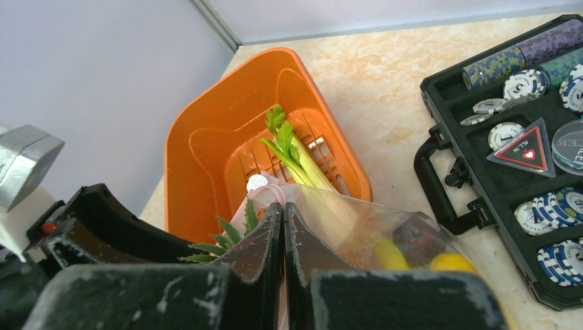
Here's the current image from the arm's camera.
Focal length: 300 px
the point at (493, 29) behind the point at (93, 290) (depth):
473 mm
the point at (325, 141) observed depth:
537 mm
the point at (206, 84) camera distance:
905 mm
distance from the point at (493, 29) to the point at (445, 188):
311 mm
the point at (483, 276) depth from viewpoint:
350 mm
